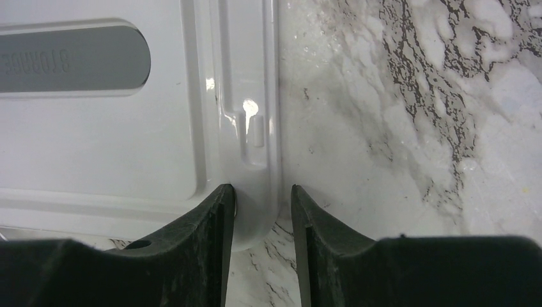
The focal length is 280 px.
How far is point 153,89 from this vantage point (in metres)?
0.150

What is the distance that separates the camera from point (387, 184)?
14.0 cm

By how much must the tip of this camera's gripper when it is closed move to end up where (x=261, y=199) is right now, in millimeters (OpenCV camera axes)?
(-1, 6, 5)

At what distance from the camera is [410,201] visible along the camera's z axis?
0.457ft

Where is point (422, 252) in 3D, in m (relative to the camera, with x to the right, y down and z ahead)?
(0.018, 0.012, 0.033)

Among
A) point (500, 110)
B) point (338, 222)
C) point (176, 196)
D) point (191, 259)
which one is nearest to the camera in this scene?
point (191, 259)

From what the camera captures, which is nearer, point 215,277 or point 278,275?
point 215,277

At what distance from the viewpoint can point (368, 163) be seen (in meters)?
0.140

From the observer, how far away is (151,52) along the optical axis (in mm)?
146

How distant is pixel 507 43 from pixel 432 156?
55 mm

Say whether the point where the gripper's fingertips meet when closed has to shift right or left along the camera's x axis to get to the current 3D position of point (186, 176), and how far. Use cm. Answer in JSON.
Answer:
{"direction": "left", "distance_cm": 4.4}

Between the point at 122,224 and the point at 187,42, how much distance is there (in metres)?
0.118

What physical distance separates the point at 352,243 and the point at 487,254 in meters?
0.041

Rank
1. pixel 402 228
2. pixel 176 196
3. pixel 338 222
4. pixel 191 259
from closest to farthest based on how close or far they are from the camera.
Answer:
pixel 191 259
pixel 338 222
pixel 402 228
pixel 176 196

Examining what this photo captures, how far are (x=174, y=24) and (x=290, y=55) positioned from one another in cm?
6.2

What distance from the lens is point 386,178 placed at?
0.139 meters

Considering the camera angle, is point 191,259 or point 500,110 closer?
point 191,259

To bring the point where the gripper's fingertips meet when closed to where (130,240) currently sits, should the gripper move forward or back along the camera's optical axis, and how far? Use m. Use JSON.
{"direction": "forward", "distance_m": 0.026}

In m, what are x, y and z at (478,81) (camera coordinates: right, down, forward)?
(0.090, -0.032, 0.119)

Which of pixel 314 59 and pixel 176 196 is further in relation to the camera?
pixel 176 196

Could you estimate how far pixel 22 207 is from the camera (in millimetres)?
183

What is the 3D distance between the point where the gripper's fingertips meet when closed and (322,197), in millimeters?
32

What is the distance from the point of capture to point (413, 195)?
0.453 feet

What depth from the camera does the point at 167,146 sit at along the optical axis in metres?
0.157

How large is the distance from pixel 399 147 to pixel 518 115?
0.162ft

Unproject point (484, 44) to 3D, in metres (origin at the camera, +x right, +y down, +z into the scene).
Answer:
(0.089, -0.047, 0.116)
